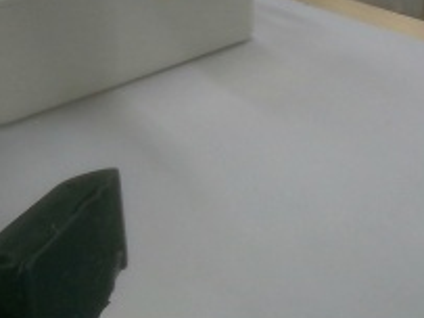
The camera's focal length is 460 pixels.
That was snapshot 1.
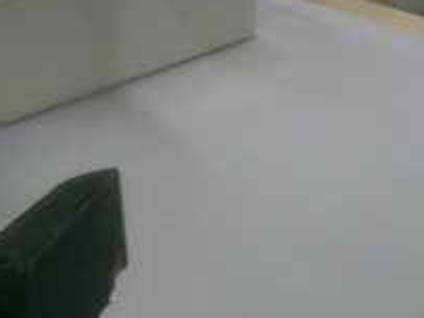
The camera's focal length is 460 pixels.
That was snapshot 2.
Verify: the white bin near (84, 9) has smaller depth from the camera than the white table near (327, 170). No.
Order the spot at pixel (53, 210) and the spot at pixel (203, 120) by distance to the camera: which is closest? Between the spot at pixel (53, 210) and the spot at pixel (203, 120), the one more in the foreground is the spot at pixel (53, 210).
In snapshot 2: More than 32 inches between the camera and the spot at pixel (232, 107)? No.
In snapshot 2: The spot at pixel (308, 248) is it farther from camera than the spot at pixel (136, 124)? No.
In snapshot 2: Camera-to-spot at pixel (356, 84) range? Judging by eye, the spot at pixel (356, 84) is 14.5 inches from the camera.
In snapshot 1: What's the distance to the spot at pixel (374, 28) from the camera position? The distance between the lens and the spot at pixel (374, 28) is 18.3 inches.
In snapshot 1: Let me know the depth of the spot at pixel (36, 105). From the lens, the spot at pixel (36, 105) is about 14.9 inches away.
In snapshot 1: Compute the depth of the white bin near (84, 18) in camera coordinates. Measured from the camera, the white bin near (84, 18) is 14.3 inches away.
